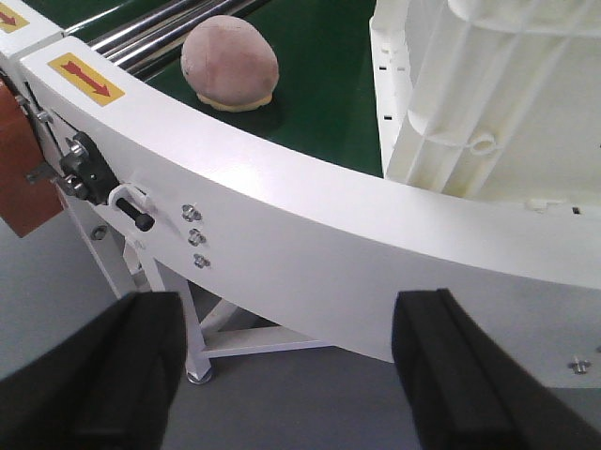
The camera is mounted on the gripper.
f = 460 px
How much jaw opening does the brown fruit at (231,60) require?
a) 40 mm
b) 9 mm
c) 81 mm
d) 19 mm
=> c) 81 mm
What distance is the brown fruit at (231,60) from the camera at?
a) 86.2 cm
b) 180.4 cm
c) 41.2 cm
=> c) 41.2 cm
